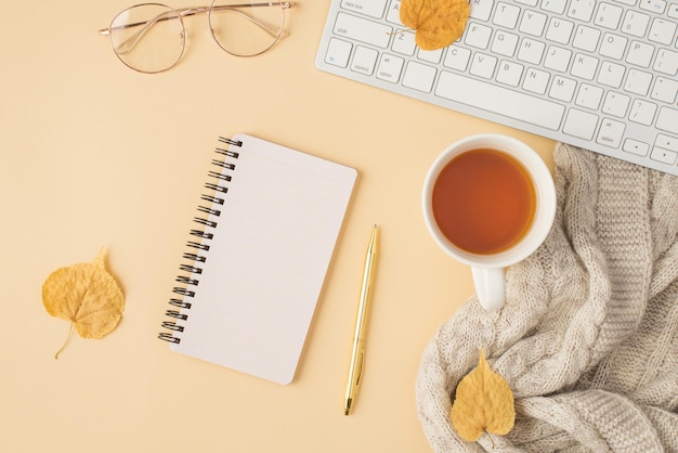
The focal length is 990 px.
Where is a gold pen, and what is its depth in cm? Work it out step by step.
Position in the image: (361, 322)
Edge pixels: (348, 413), (374, 227)
Size in the image = √((374 - 348)² + (413 - 227)²) = 188 px
Actual size ≈ 13.4 cm
Distance = focal length · actual size / size in the image = 990 · 13.4 / 188 = 70.6 cm
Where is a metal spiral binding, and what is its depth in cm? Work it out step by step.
Position in the image: (199, 245)
Edge pixels: (169, 340), (230, 139)
Size in the image = √((230 - 169)² + (340 - 139)²) = 210 px
Actual size ≈ 15.1 cm
Distance = focal length · actual size / size in the image = 990 · 15.1 / 210 = 71.2 cm
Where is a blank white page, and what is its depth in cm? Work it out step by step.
Position in the image: (264, 260)
Edge pixels: (230, 366), (299, 152)
Size in the image = √((299 - 230)² + (366 - 152)²) = 225 px
Actual size ≈ 16.1 cm
Distance = focal length · actual size / size in the image = 990 · 16.1 / 225 = 70.8 cm
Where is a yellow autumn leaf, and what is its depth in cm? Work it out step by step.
Position in the image: (85, 298)
Edge pixels: (52, 272), (117, 324)
Size in the image = √((117 - 52)² + (324 - 272)²) = 83 px
Actual size ≈ 6.0 cm
Distance = focal length · actual size / size in the image = 990 · 6.0 / 83 = 71.6 cm
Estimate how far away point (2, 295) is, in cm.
72.2
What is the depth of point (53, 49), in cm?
71.8
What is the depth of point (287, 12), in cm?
71.3
